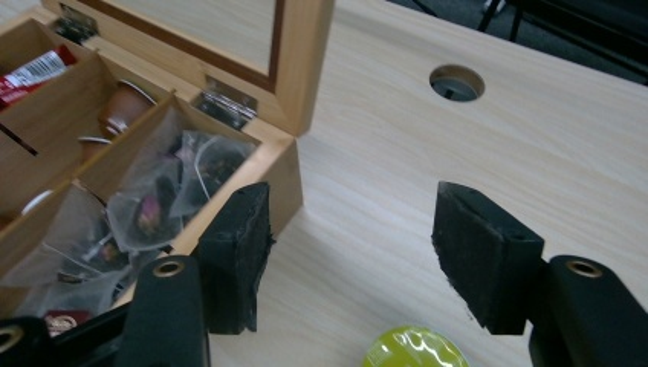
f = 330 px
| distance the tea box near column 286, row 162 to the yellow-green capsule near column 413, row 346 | 111 mm |
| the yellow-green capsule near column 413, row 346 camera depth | 156 mm |
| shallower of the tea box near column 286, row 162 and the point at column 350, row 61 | the tea box near column 286, row 162 |
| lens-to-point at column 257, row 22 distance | 350 mm |
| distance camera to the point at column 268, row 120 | 181 mm |
